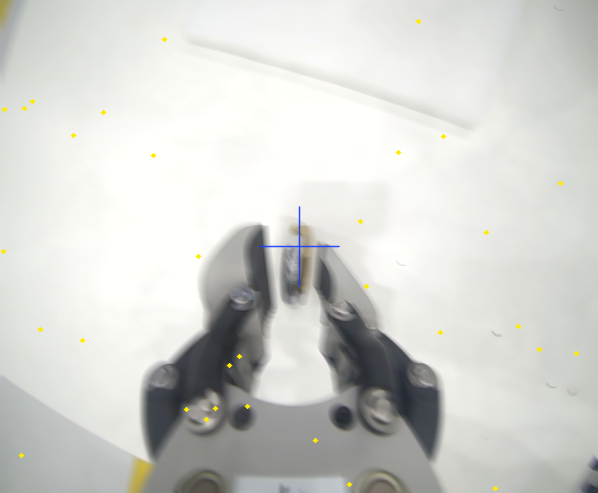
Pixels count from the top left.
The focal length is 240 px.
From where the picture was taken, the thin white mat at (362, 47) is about 14.6 cm away.
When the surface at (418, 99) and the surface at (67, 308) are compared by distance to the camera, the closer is the surface at (418, 99).
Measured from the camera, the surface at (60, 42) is 16.5 cm away.
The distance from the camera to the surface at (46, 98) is 17.1 cm.
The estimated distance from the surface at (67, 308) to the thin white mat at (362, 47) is 29.9 cm.
